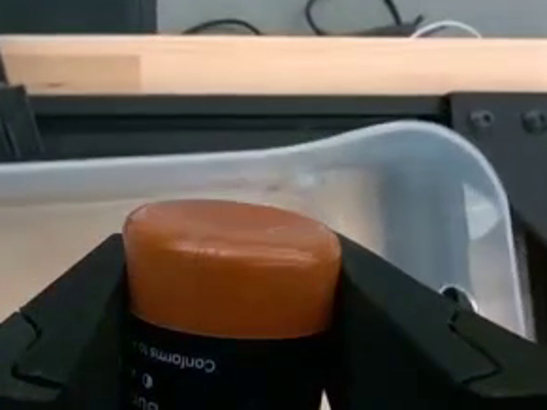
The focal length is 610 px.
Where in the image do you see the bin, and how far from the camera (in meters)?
(27,234), 0.191 meters

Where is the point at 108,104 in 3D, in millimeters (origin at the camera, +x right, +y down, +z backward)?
(-51, -31, -183)

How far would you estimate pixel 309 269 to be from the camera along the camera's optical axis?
8.7cm

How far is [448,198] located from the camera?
21.6 cm

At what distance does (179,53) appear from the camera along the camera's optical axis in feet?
0.68

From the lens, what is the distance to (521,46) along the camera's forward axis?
9.73 inches

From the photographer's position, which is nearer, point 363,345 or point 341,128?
point 363,345

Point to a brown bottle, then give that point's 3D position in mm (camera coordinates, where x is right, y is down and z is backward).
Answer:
(230,335), at (-6, 17, -84)

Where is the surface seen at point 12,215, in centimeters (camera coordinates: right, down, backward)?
(-8.5, 0.4, -19.0)

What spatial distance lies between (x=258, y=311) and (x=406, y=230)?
0.480 feet

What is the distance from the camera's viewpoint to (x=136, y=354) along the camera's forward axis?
87 mm

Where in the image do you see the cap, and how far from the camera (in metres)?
[234, 273], 0.083 metres

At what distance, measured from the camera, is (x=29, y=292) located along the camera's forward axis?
191mm

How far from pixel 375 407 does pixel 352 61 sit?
16.2cm

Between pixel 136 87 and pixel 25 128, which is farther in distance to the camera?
pixel 136 87

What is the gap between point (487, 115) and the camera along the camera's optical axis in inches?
8.43

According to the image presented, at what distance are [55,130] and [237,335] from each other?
0.395 feet

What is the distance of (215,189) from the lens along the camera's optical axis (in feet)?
0.69

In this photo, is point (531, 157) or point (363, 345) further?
point (531, 157)

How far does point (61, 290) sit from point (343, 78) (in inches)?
6.43
